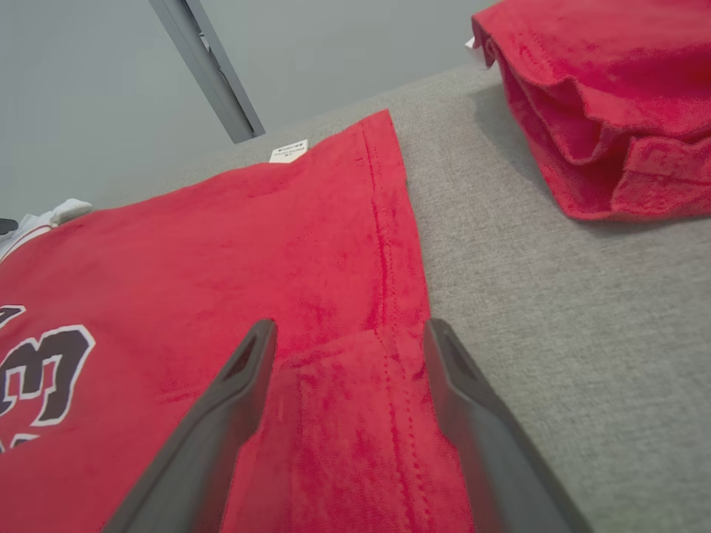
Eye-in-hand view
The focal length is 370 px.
- point 268,47 behind point 695,272 (depth) (mm): 459
- dist point 149,206 to point 60,429 (mm): 149
- point 178,303 observed depth (mm): 155
- which nearer point 318,340 vs point 149,206: point 318,340
- camera range to point 409,304 (mm): 125
- distance from camera to point 60,429 (mm): 122
- point-to-point distance point 695,272–point 318,340 (mm): 118
